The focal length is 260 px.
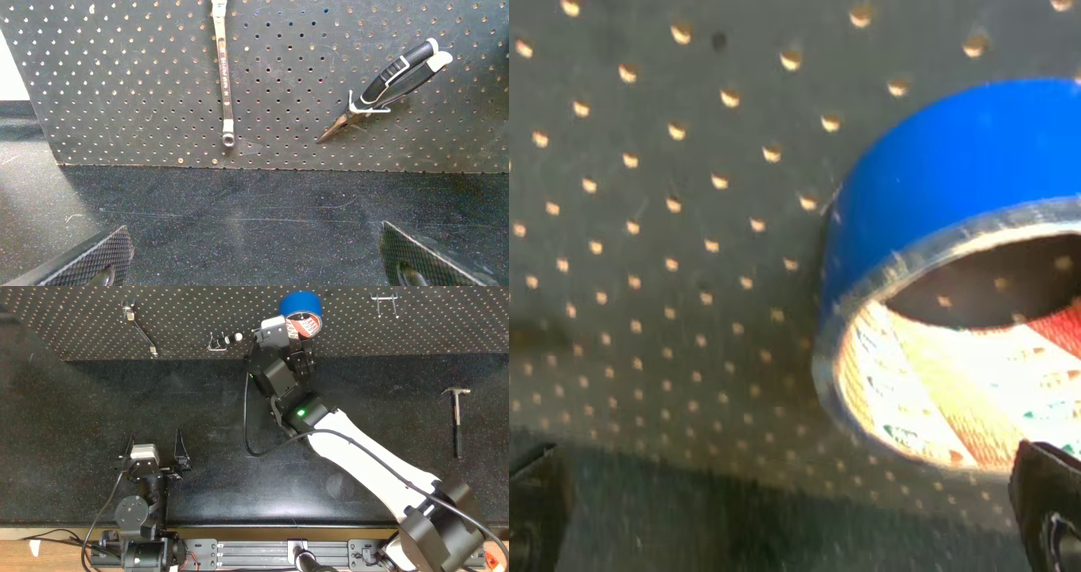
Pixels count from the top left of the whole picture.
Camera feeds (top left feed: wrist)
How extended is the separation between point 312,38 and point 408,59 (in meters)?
0.104

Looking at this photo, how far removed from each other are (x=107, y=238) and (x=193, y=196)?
0.258 m

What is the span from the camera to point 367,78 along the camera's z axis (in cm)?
31.4

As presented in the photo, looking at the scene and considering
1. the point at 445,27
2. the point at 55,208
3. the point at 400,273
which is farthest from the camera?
the point at 55,208

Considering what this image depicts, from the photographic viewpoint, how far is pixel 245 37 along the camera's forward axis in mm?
306

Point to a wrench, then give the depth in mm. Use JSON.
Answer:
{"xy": [225, 71], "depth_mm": 319}

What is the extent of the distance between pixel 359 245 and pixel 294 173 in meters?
0.136

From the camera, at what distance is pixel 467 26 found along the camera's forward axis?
11.02 inches

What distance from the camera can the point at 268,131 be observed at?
14.07 inches

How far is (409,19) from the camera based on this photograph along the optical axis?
282 mm

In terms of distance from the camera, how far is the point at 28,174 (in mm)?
397

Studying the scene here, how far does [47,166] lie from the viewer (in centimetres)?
41.2

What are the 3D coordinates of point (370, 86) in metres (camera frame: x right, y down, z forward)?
(0.137, -0.064, 0.287)

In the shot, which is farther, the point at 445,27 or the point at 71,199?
the point at 71,199

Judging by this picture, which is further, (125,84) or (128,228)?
(125,84)

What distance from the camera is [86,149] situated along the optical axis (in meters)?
0.398

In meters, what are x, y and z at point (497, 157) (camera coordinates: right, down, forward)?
(0.335, 0.019, 0.345)

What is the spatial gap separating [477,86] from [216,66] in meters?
0.317
